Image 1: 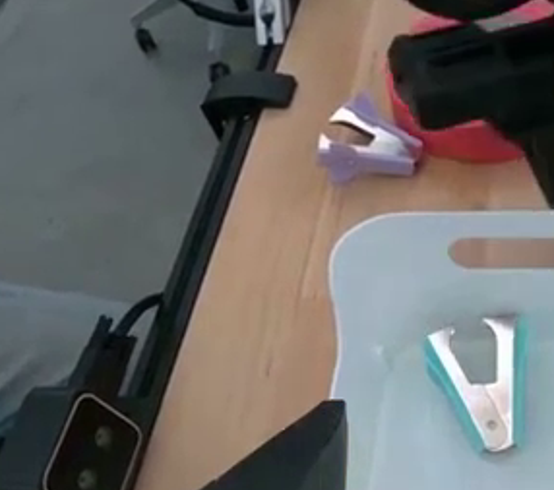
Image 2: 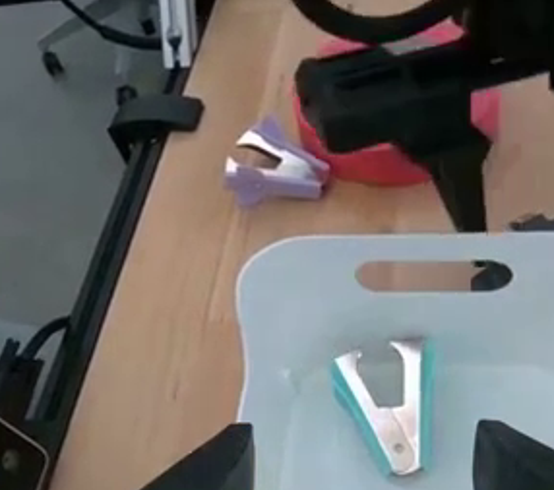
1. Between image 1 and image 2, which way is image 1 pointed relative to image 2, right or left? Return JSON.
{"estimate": "left"}
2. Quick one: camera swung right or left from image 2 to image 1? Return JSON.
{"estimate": "left"}
